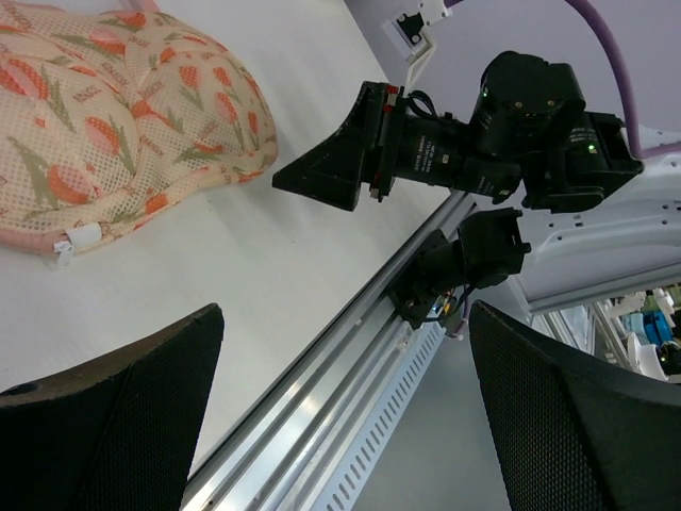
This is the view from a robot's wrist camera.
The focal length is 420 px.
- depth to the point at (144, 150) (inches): 12.6
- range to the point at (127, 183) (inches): 12.0
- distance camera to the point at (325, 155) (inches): 13.5
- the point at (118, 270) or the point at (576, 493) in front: point at (576, 493)
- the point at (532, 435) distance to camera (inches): 3.8
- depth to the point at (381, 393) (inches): 18.5
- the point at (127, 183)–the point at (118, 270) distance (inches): 2.6
